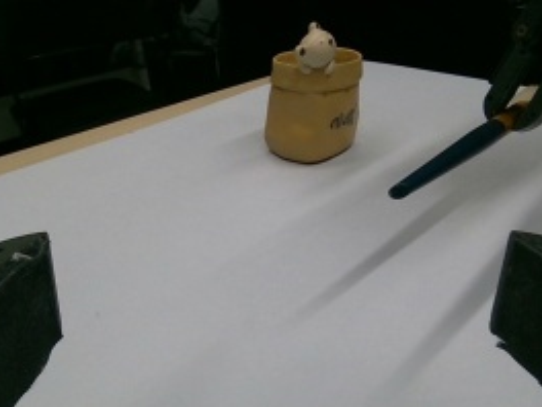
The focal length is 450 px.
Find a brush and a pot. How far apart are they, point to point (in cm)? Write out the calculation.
Brush: pixel (452, 155), depth: about 21.8 cm
Pot: pixel (313, 109), depth: about 35.4 cm
Gap in the image plane: about 8.0 cm
Depth gap = 35.4 - 21.8 = 13.6 cm
Distance = sqrt(gap in the image plane^2 + depth gap^2) = sqrt(8.0^2 + 13.6^2) = 15.8 cm
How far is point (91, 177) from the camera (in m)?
0.382
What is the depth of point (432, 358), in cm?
20.5
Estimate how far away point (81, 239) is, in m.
0.302
